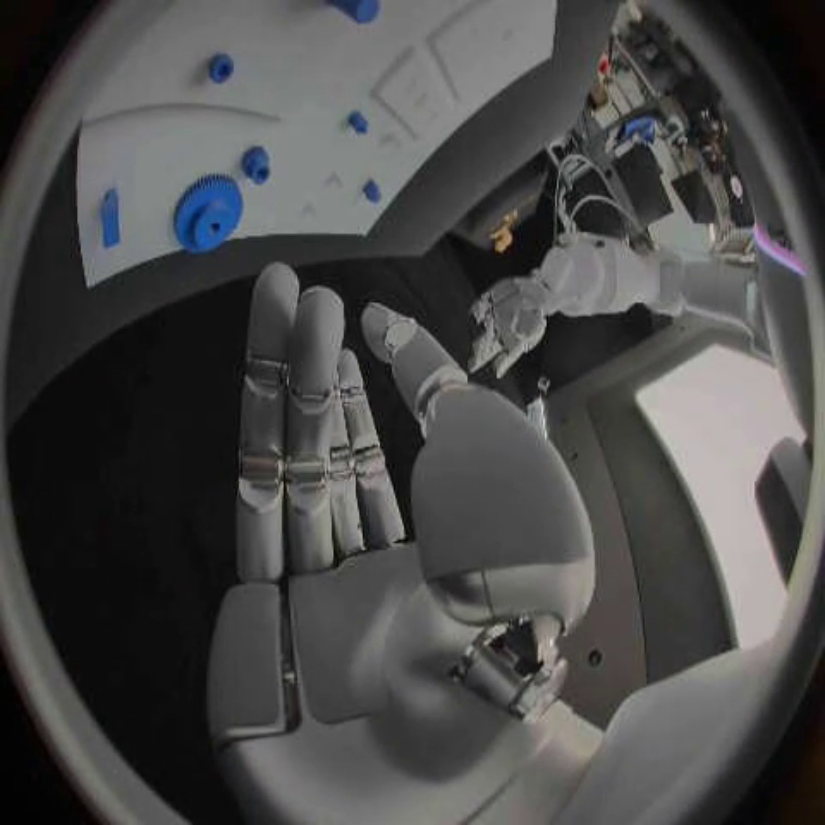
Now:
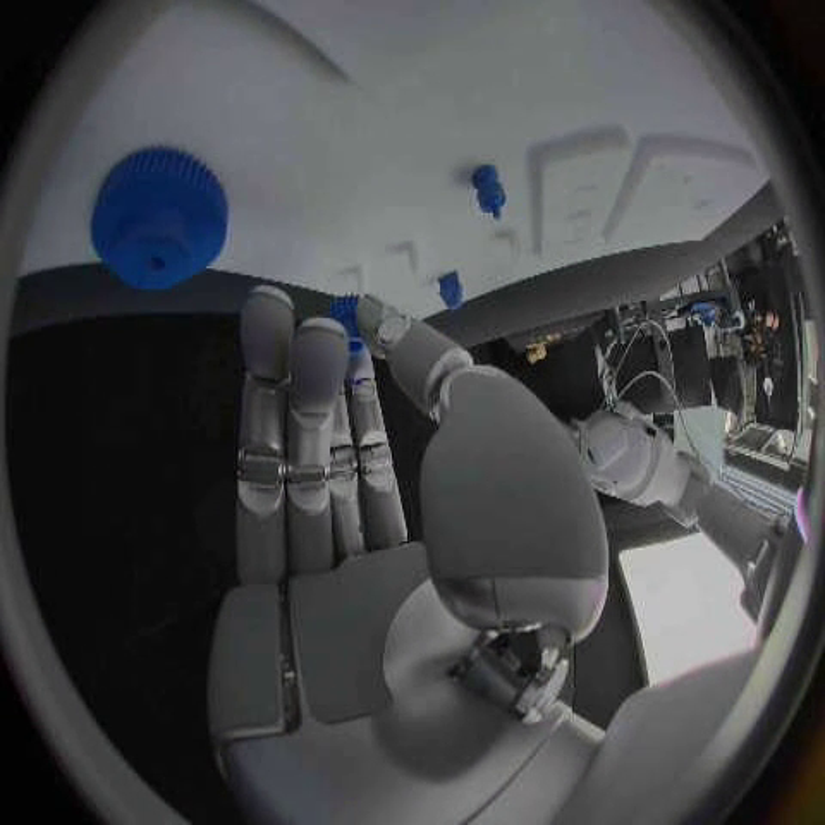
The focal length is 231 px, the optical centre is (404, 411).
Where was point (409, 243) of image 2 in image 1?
[334, 173]
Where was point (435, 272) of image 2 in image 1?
[358, 186]
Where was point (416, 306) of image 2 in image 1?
[358, 220]
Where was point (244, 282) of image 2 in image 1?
[247, 246]
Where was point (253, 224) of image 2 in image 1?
[252, 200]
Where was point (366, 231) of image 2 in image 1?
[308, 179]
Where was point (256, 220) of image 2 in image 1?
[253, 197]
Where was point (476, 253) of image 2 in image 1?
[377, 160]
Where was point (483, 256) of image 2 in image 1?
[383, 160]
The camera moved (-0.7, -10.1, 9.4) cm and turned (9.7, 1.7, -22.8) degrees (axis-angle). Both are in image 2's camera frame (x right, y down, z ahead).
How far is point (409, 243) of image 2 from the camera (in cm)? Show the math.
Match in image 1: (334, 173)
Lens distortion: too large to triangulate
Estimated depth ≈ 13.6 cm
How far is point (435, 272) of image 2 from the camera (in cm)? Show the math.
Match in image 1: (358, 186)
Lens distortion: too large to triangulate
Estimated depth ≈ 18.3 cm
